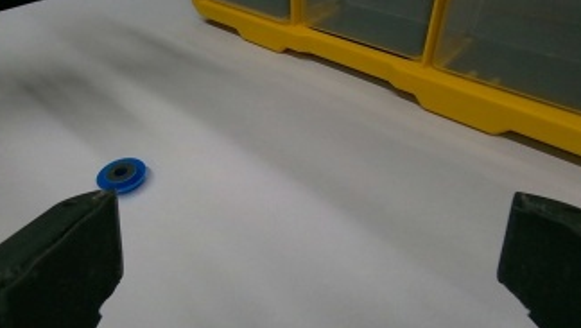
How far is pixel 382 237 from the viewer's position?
0.197 metres

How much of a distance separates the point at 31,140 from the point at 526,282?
30.0cm

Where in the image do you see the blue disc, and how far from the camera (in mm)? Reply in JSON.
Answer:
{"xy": [122, 174], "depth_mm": 231}

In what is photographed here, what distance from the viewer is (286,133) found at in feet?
0.862

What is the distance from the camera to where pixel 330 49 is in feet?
1.034

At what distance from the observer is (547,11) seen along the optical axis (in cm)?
21.3

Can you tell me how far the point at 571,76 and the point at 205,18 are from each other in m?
0.331

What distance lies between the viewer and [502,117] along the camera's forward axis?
0.244 meters

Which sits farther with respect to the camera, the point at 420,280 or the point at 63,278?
the point at 420,280

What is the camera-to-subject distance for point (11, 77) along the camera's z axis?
33.7 cm

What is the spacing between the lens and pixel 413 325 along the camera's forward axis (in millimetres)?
164

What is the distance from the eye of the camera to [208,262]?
0.619ft

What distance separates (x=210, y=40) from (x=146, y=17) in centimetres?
10.7

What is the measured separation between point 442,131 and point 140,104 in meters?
0.219

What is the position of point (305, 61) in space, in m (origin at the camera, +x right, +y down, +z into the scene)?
(0.012, -0.087, 0.336)

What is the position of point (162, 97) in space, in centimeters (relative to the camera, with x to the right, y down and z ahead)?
(-10.1, -5.2, 30.3)

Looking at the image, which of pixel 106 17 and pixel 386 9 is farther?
pixel 106 17

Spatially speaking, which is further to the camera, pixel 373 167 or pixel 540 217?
pixel 373 167
